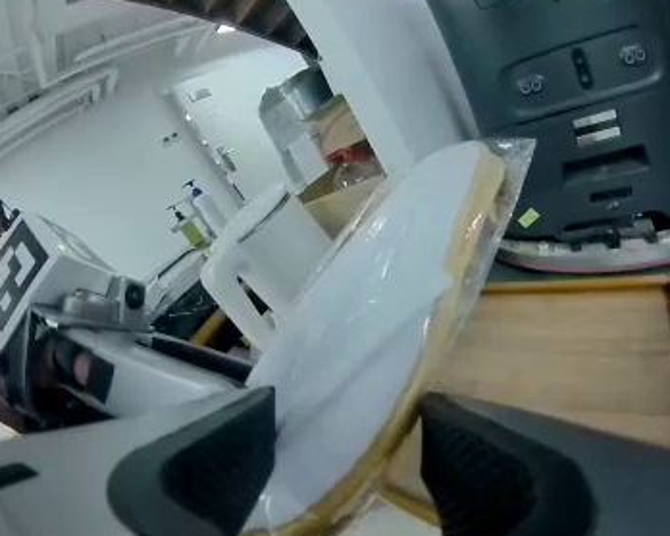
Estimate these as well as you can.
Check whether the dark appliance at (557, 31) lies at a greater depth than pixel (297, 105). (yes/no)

no

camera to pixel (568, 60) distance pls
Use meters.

0.404 m

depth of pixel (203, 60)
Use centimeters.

289.9 cm

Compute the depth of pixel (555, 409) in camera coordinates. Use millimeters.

214 mm

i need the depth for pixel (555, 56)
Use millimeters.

415 mm

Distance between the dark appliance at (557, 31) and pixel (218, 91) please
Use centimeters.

360.6 cm

